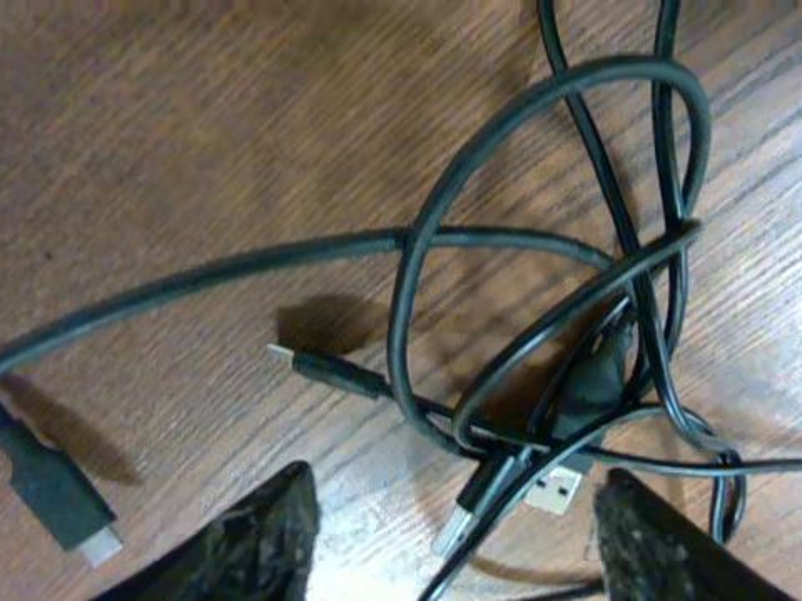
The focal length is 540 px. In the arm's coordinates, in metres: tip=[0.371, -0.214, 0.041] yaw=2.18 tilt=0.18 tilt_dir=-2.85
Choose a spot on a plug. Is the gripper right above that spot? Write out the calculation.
Plug: at (57, 493)
Going straight down, the gripper lands at: (456, 395)
Error right in the image ≈ -0.098 m
Error up in the image ≈ -0.024 m
Image right, in the arm's axes = (cos(yaw), sin(yaw)) = (cos(2.18), sin(2.18)) = (-0.572, 0.820)
Image up, in the arm's axes = (-sin(yaw), cos(yaw)) = (-0.820, -0.572)
Move = error right × image right + error up × image up = -0.098 × (-0.572, 0.820) + (-0.024) × (-0.820, -0.572) = (0.076, -0.067) m
Goal = tip + move = (0.371, -0.214) + (0.076, -0.067) = (0.447, -0.281) m
Distance to move = √(0.076² + (-0.067)²) = 0.101 m
Lined up (within 0.02 m)? 0.101 ≥ 0.02, so no
